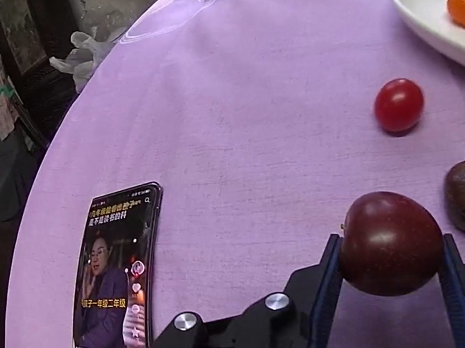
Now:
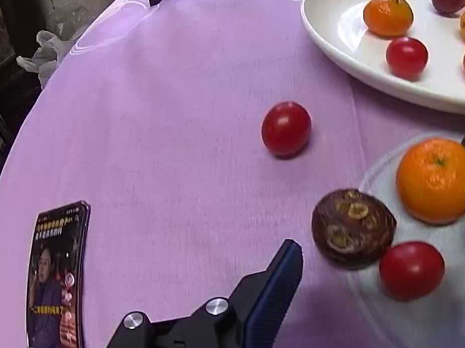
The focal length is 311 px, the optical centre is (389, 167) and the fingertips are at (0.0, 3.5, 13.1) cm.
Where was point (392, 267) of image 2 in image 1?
out of view
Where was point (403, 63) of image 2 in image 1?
out of view
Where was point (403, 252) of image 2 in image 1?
out of view
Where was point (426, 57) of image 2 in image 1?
out of view
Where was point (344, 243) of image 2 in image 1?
out of view
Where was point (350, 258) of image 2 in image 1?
out of view
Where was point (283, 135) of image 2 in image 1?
[399, 110]
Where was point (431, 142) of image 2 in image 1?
out of view
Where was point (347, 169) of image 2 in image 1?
[462, 145]
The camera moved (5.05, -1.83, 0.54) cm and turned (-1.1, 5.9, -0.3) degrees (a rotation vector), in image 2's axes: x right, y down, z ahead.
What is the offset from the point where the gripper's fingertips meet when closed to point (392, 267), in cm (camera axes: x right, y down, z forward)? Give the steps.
Match in image 1: out of view, so can't triangulate
Estimated depth: about 13.3 cm
Right of the camera: about 0.1 cm
Down from the camera: about 4.5 cm
From the fingertips = (right, down, depth) - fingertips = (0.1, 4.5, 13.3) - (0.0, 3.5, 13.1) = (0.1, 1.0, 0.2) cm
Between the fingers? maybe
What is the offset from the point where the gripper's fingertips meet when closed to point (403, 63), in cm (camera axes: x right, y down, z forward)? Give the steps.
Match in image 1: out of view, so can't triangulate
Estimated depth: about 21.0 cm
Right of the camera: about 1.0 cm
Down from the camera: about -7.3 cm
From the fingertips = (right, down, depth) - fingertips = (1.0, -7.3, 21.0) - (0.0, 3.5, 13.1) = (1.0, -10.8, 7.9) cm
Between the fingers? no
